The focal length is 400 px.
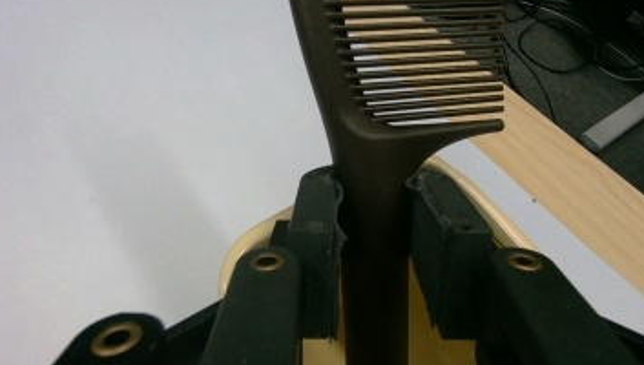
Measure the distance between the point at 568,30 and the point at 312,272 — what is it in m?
1.815

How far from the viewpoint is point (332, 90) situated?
3.71 inches

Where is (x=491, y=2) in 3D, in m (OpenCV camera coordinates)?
(0.041, -0.044, 0.093)

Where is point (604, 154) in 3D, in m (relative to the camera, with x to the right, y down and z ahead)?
(0.859, -0.086, 1.156)

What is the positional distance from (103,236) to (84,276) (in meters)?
0.023

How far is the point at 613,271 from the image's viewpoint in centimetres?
22.7

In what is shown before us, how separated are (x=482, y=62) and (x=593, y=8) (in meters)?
1.590

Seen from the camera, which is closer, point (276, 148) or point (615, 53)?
point (276, 148)

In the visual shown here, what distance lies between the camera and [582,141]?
1.154 metres

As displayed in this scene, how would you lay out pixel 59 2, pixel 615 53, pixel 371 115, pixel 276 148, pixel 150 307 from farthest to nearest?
pixel 615 53
pixel 59 2
pixel 276 148
pixel 150 307
pixel 371 115

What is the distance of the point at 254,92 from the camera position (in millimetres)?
290

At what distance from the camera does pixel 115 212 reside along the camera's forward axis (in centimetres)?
23.0

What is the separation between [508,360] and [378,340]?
1.94 inches

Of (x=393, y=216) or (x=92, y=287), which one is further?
(x=92, y=287)

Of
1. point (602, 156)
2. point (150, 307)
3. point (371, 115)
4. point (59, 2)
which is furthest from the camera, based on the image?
point (602, 156)

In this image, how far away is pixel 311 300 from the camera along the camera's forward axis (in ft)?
0.259

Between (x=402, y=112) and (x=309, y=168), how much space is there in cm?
15.9

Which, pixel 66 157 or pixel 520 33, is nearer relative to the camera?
pixel 66 157

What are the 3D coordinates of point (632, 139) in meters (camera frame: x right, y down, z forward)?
(0.978, -0.135, 1.194)

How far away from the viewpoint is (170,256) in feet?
0.715

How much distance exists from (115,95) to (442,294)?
0.897 feet

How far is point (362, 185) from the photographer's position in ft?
0.316

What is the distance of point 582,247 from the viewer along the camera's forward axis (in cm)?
23.5
